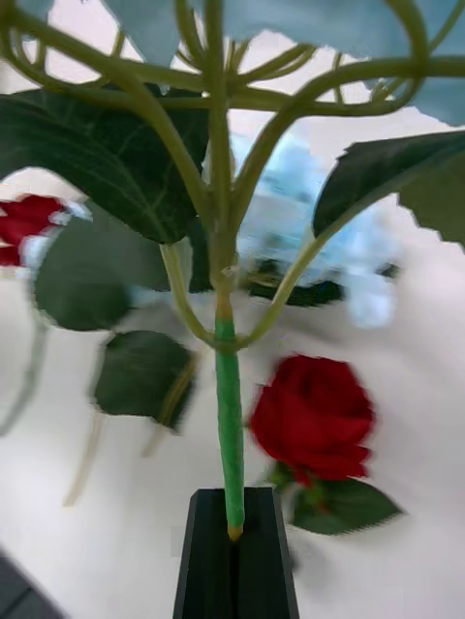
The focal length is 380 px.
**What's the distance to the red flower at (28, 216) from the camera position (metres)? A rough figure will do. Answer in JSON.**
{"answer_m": 0.36}

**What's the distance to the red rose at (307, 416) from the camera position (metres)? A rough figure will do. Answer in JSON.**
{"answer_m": 0.21}

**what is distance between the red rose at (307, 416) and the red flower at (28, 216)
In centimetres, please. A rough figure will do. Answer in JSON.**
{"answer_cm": 32}

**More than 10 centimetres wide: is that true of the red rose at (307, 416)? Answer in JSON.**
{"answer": false}

